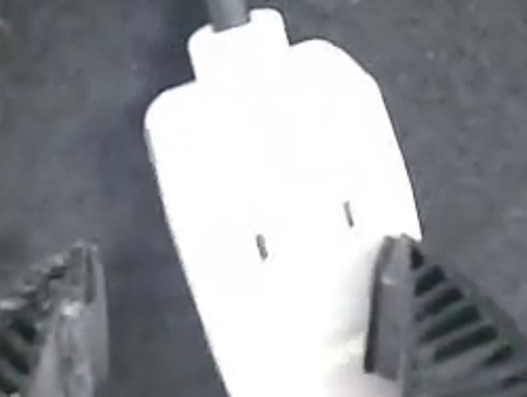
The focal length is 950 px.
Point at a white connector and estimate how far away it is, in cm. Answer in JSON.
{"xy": [275, 150], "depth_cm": 11.7}
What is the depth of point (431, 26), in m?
0.129
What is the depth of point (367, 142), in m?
0.118
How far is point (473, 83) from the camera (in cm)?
13.3
